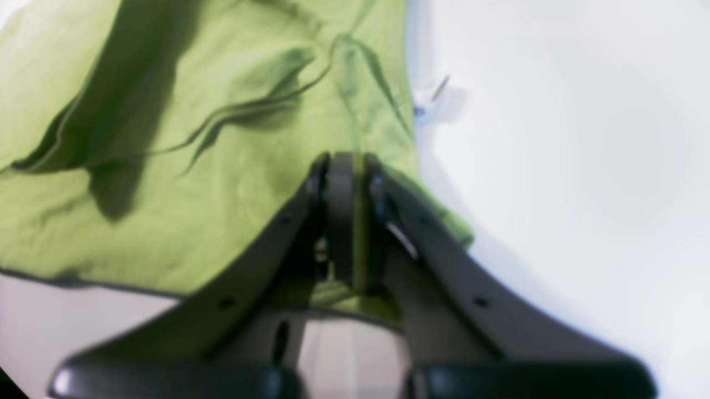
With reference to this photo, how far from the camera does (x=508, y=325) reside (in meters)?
0.05

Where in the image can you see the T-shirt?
[194,167]

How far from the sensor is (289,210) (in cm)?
8.9

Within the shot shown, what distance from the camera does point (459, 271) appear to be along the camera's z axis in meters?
0.07

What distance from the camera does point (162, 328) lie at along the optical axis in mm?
51

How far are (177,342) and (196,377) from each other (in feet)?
0.04

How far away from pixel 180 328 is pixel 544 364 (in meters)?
0.06

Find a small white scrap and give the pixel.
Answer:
[435,102]

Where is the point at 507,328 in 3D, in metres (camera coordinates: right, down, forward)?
(0.026, 0.022, 0.051)

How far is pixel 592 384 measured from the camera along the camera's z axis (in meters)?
0.04

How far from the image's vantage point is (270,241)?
3.01 inches

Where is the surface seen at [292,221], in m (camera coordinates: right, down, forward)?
(-0.017, 0.006, 0.085)

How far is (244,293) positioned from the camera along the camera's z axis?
60 mm

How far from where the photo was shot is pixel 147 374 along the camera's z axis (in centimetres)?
3.8
